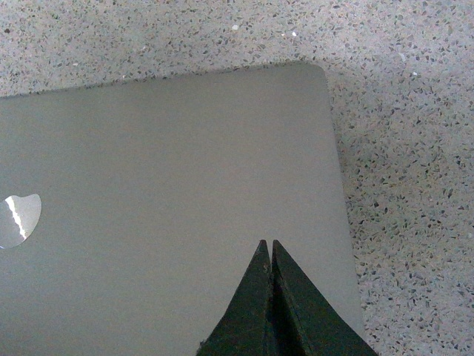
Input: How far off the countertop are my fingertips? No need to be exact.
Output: 8 cm.
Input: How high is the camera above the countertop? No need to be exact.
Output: 19 cm.
